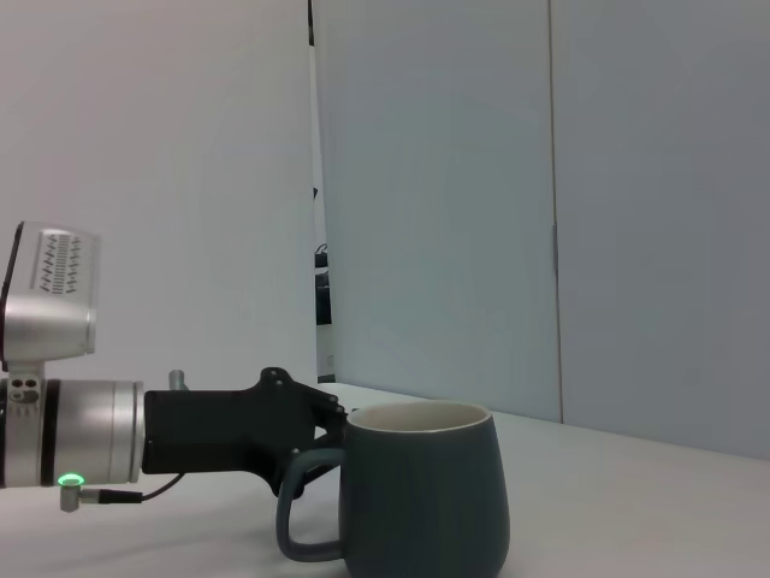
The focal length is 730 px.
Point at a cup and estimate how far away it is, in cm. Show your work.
Location: (421, 499)
Edges: (280, 488), (505, 488)
Apparent size = 505 - 280 = 225 px
Actual size: about 11.9 cm
Distance from the camera = focal length * actual size / apparent size = 730 * 11.9 / 225 = 38.6 cm
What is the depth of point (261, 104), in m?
0.941
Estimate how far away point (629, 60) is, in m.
0.643
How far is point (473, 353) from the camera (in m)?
0.817
